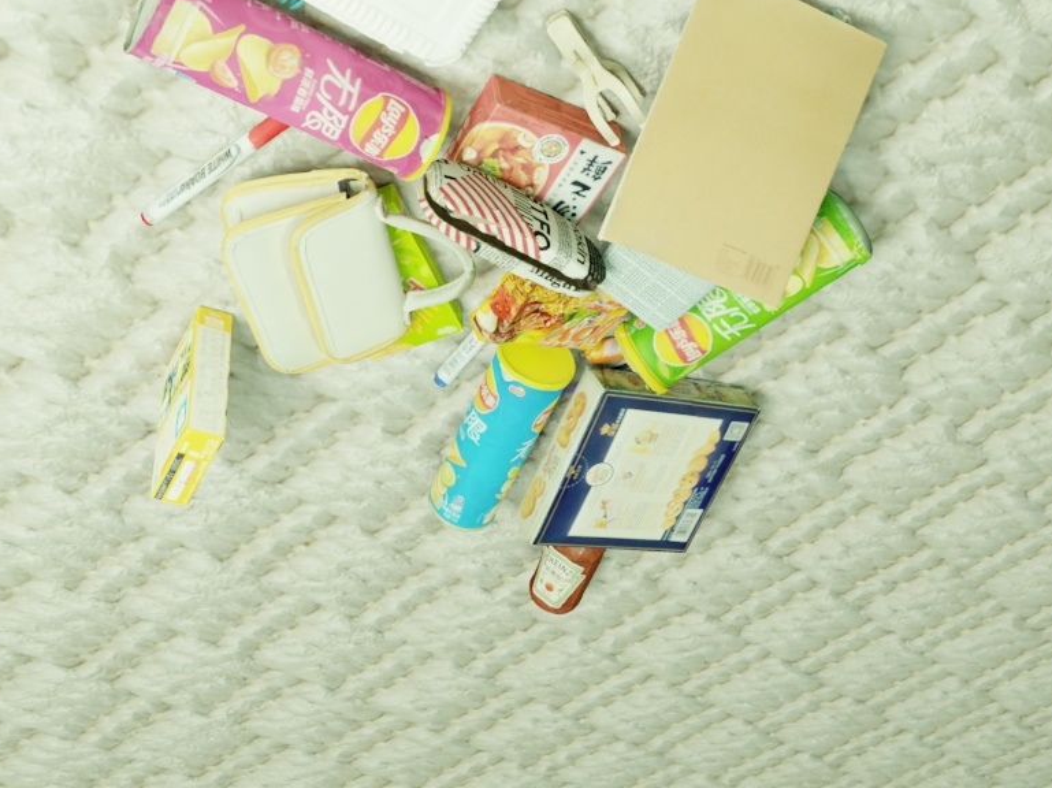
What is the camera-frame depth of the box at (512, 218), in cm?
91.7
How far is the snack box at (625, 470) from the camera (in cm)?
117.8
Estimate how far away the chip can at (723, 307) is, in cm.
105.0
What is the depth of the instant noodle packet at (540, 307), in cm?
104.2
